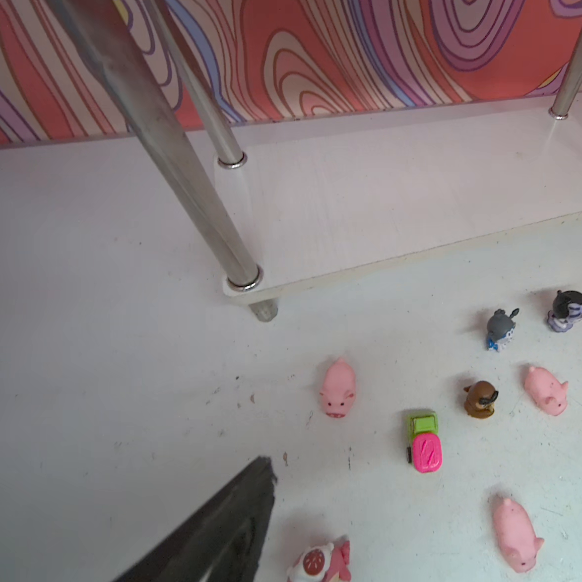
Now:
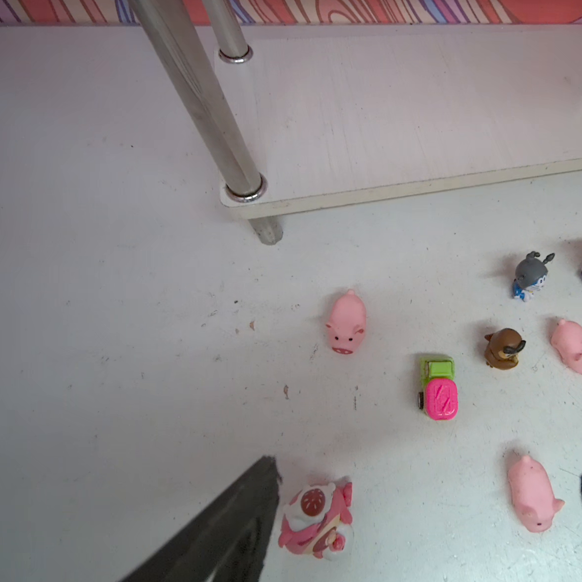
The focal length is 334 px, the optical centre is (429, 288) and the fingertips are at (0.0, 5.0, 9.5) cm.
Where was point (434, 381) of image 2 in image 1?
[419, 436]
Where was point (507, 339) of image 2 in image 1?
[482, 391]
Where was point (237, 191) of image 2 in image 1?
[237, 282]
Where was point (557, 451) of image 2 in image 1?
[538, 491]
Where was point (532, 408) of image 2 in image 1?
[511, 452]
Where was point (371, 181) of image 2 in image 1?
[354, 261]
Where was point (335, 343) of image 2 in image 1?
[328, 408]
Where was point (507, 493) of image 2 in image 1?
[494, 536]
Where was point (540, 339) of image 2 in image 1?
[515, 386]
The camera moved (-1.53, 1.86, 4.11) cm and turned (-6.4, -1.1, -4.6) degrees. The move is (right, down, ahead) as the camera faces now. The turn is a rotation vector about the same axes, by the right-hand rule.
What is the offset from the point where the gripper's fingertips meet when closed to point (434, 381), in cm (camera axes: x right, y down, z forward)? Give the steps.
Same point in image 1: (419, 436)
Lens distortion: small
Without the rotation = (419, 436) rotated by (6.4, 1.1, 4.6) degrees = (416, 392)
Disparity in x = 416 - 434 = -18 px
Pixels from centre = 416 - 429 = -13 px
Depth = (focal length × move right - pixels from centre × move ahead) / disparity = (334 × (-1.53) - (-13) × 4.11) / (-18) = (-511.02 - (-53.43)) / (-18) = -457.59 / (-18) = 25.4 cm
Right of the camera ≈ 0.4 cm
Down from the camera ≈ 6.6 cm
Offset = (right, down, depth) - fingertips = (0.4, 6.6, 25.4) - (0.0, 5.0, 9.5) = (0.4, 1.6, 15.9) cm
Between the fingers? no
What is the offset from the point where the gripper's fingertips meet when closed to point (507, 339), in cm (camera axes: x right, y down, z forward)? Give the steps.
Same point in image 1: (482, 391)
Lens distortion: small
Without the rotation = (482, 391) rotated by (6.4, 1.1, 4.6) degrees = (480, 356)
Disparity in x = 480 - 507 = -27 px
Pixels from centre = 480 - 429 = 51 px
Depth = (focal length × move right - pixels from centre × move ahead) / disparity = (334 × (-1.53) - 51 × 4.11) / (-27) = (-511.02 - 209.61) / (-27) = -720.63 / (-27) = 26.7 cm
Right of the camera ≈ 6.3 cm
Down from the camera ≈ 3.8 cm
Offset = (right, down, depth) - fingertips = (6.3, 3.8, 26.7) - (0.0, 5.0, 9.5) = (6.3, -1.2, 17.2) cm
Between the fingers? no
